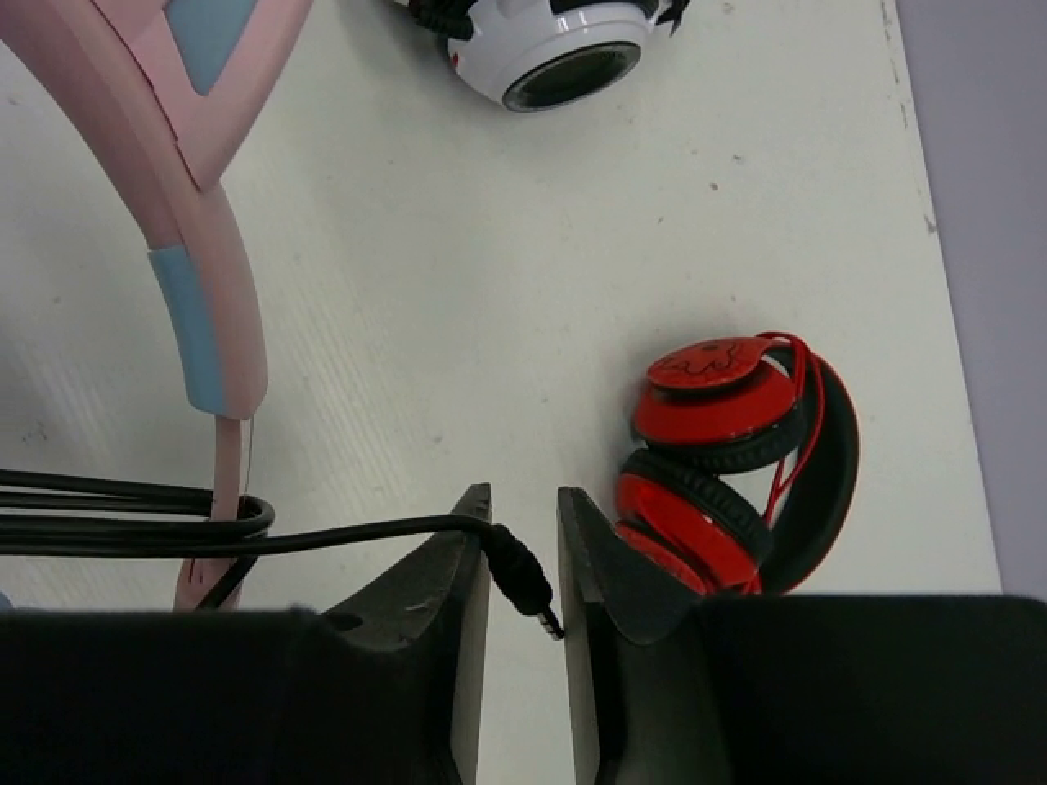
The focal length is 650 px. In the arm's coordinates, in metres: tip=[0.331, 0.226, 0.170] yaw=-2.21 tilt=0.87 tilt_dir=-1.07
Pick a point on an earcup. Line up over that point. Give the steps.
Earcup: at (704, 491)
Where the gripper would land: (357, 421)
Gap right in the picture ≈ 0.152 m
Gap up in the picture ≈ -0.037 m
Picture right, in the arm's axes = (cos(yaw), sin(yaw)) = (cos(-2.21), sin(-2.21)) = (-0.597, -0.803)
Picture up, in the arm's axes = (-sin(yaw), cos(yaw)) = (0.803, -0.597)
Move = gap right × picture right + gap up × picture up = 0.152 × (-0.597, -0.803) + (-0.037) × (0.803, -0.597) = (-0.120, -0.100) m
Goal = tip + move = (0.331, 0.226) + (-0.120, -0.100) = (0.211, 0.126) m
Length of the move = √((-0.120)² + (-0.100)²) = 0.156 m
Lined up already (within 0.02 m)? 0.156 ≥ 0.02, so no
